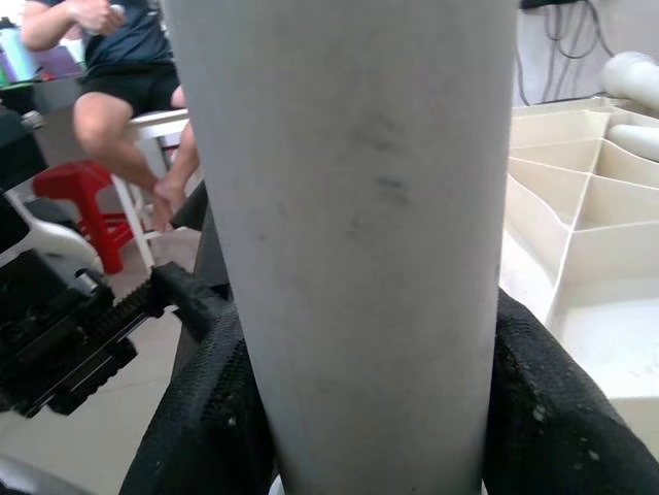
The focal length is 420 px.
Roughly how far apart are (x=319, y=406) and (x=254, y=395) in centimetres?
1.2

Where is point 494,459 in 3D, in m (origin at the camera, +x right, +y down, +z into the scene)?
(0.025, 0.032, 0.062)

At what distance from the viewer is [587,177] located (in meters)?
0.345

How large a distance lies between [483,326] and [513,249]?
0.888ft

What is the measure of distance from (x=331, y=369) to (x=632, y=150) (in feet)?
1.558

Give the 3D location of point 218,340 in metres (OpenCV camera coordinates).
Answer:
(-0.018, 0.016, 0.069)

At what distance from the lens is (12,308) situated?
0.493ft

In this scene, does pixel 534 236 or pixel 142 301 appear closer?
pixel 142 301

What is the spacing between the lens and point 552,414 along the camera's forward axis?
0.054 meters

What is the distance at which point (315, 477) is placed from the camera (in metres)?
0.060

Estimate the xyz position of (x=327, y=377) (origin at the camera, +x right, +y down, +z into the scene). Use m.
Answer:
(0.000, 0.017, 0.053)

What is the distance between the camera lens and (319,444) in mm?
58

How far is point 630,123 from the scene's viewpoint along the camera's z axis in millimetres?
448

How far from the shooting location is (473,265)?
0.052 m

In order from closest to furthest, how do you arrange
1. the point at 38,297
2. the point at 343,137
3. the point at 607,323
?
the point at 343,137 → the point at 38,297 → the point at 607,323

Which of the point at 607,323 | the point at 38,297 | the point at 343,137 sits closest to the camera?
the point at 343,137

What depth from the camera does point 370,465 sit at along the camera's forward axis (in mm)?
57

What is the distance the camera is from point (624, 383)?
20.1 centimetres

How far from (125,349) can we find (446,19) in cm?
18.9

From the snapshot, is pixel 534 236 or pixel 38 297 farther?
pixel 534 236

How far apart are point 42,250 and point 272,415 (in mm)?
141

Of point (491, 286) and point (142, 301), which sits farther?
point (142, 301)
